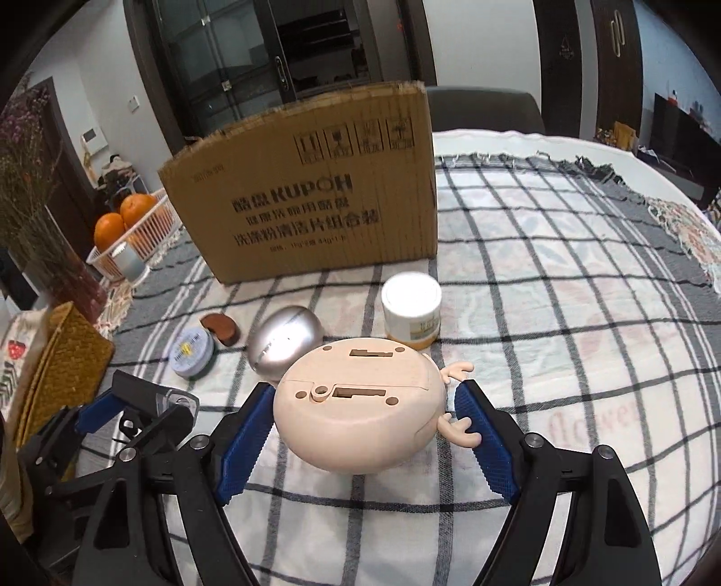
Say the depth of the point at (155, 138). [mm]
1098
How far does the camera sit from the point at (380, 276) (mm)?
247
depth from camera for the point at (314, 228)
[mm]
223
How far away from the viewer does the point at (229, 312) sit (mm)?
257
